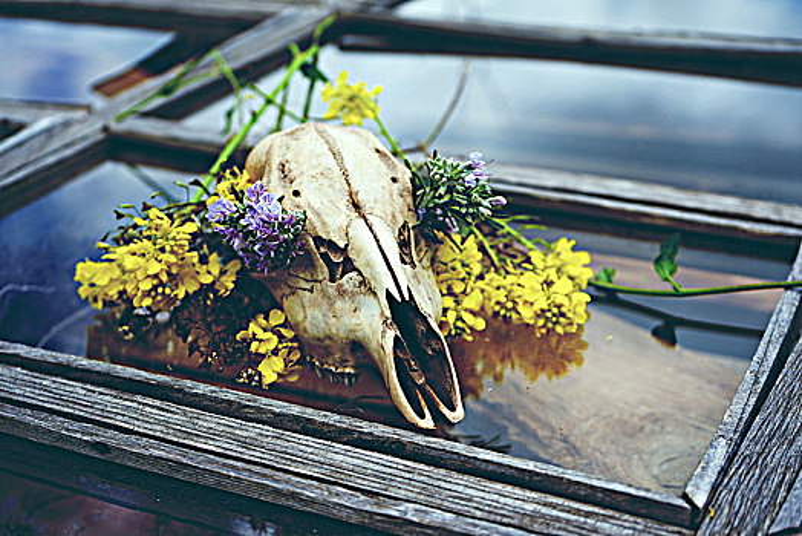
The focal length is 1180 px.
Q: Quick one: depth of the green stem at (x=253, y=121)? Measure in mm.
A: approximately 745 millimeters
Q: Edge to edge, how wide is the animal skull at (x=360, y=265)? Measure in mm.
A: approximately 77 millimeters
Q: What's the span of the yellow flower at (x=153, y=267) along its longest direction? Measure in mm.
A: approximately 85 millimeters
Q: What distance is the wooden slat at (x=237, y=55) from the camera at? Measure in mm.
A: approximately 972 millimeters
